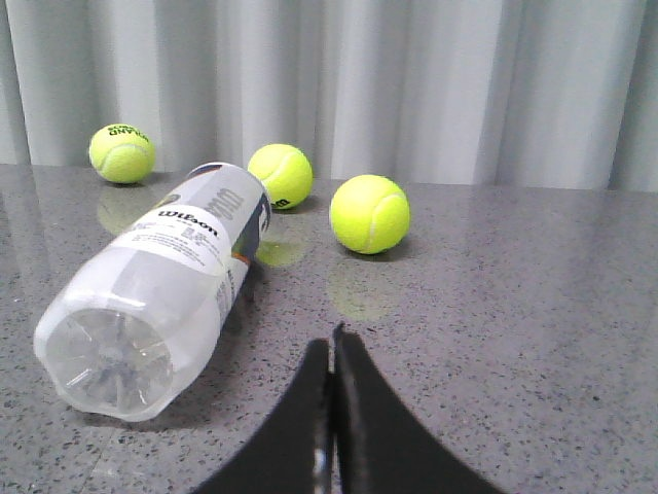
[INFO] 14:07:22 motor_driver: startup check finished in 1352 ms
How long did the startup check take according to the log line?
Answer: The startup check took 1352 ms.
How far back from the lens is the can at (154, 298)?
Answer: Its depth is about 8.6 in.
Assess if the spot at pixel (514, 40) is at a larger distance from the camera than the spot at pixel (533, 350). Write 1 for yes and 0 for no.
Answer: 1
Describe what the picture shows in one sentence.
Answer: A clear Wilson container lies on its side on a speckled grey surface near three yellow-green tennis balls, with a pale corrugated backdrop behind them and a dark pointed shape at the bottom edge.
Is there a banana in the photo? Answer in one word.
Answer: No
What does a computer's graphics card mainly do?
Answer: It produces the images that are shown on the screen.
